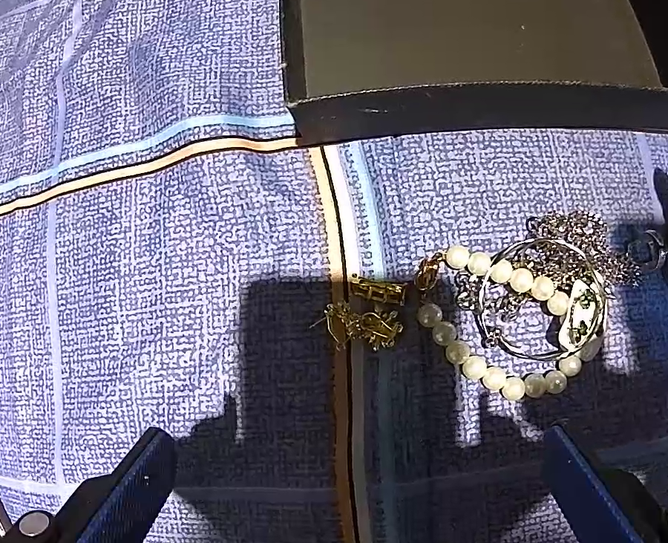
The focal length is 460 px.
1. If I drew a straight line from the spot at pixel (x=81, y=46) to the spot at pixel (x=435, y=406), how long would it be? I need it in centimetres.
about 28 cm
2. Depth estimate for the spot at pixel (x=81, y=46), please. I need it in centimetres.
about 22 cm
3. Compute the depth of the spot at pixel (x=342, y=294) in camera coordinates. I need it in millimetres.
about 193 mm
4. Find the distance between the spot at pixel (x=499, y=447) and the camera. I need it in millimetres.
about 172 mm
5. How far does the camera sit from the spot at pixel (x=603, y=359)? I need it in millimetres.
about 174 mm
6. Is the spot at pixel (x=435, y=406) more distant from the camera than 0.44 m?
no
